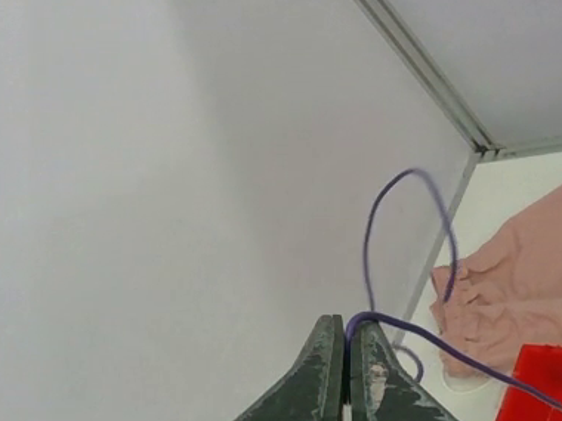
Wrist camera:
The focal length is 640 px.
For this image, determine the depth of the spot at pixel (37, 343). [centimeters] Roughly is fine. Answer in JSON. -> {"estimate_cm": 67}
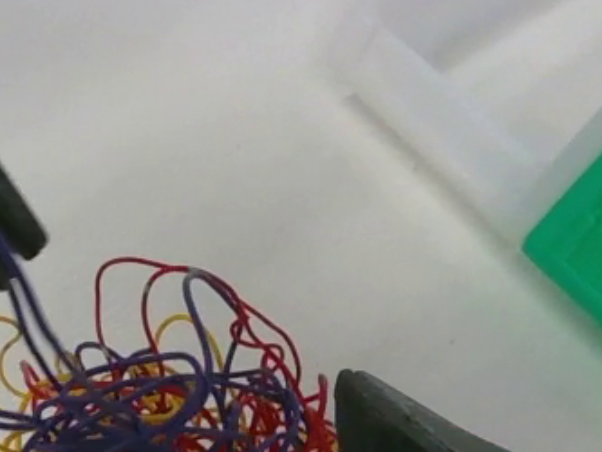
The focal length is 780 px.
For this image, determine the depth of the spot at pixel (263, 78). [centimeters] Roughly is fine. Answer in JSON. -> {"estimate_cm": 40}
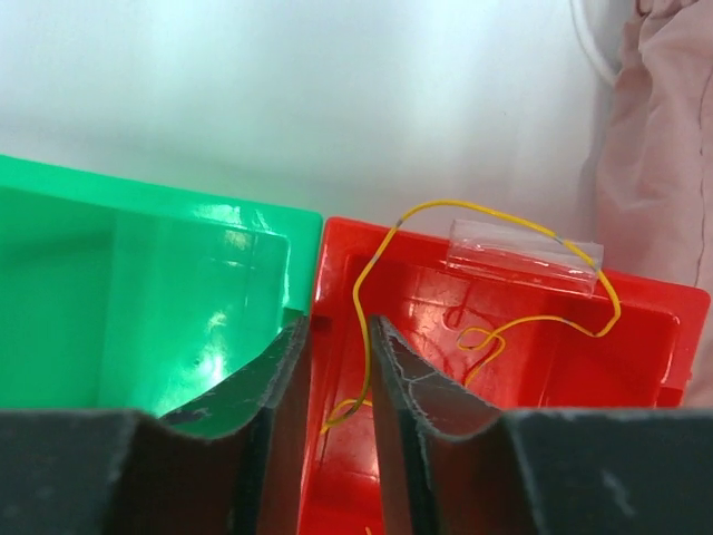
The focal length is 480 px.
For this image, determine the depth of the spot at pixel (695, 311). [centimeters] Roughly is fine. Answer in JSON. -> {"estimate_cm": 15}
